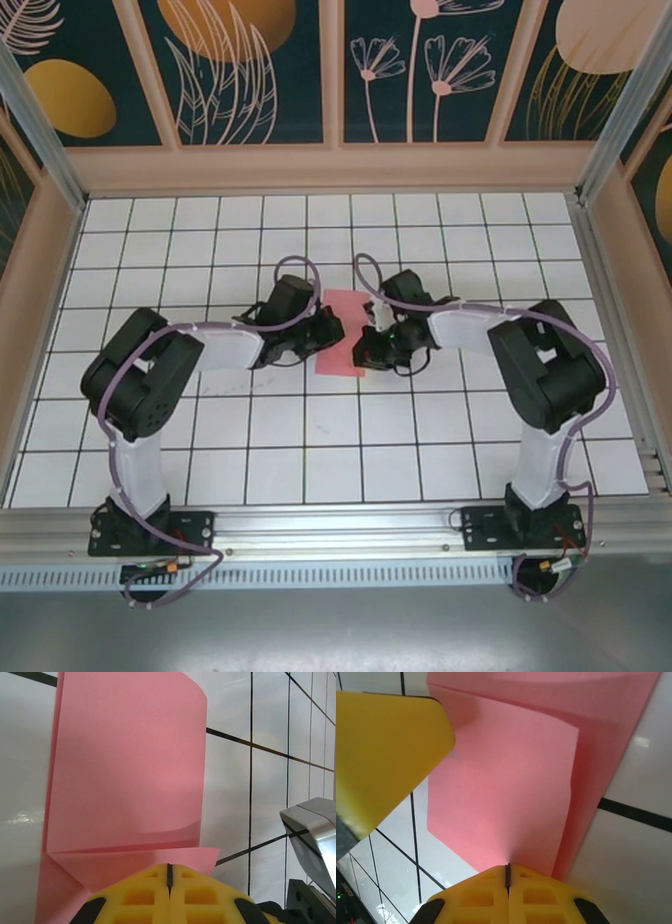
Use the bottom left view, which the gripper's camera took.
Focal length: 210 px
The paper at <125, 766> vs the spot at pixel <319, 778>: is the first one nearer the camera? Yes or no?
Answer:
yes
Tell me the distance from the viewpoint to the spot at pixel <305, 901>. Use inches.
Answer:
5.0in
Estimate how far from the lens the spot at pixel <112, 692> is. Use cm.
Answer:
9.9cm
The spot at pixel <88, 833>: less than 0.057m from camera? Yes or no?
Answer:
no
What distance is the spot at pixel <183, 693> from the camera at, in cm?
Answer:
13.2cm
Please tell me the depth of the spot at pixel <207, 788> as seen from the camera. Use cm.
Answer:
15.1cm
